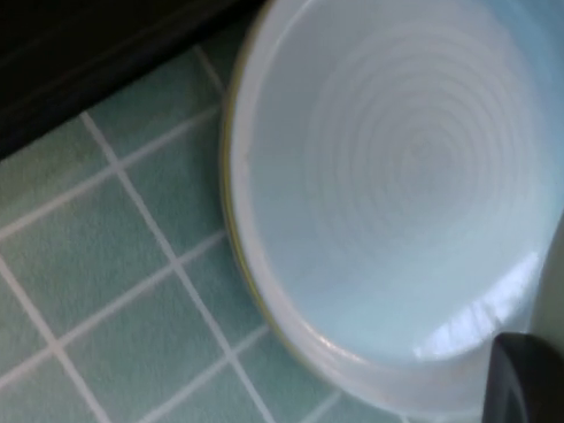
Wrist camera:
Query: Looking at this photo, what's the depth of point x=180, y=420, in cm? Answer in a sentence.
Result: Looking through the camera, point x=180, y=420 is about 25.4 cm away.
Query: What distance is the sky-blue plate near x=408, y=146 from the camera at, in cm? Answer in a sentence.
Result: Relative to the camera, the sky-blue plate near x=408, y=146 sits at a depth of 29.3 cm.
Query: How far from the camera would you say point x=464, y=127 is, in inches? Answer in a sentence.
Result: The range from the camera to point x=464, y=127 is 12.1 in.
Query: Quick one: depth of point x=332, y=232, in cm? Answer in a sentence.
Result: Point x=332, y=232 is at a depth of 27.4 cm.
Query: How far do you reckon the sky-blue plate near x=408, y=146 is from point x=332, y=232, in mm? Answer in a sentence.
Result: The sky-blue plate near x=408, y=146 and point x=332, y=232 are 52 mm apart.
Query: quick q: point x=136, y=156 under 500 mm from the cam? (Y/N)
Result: Y
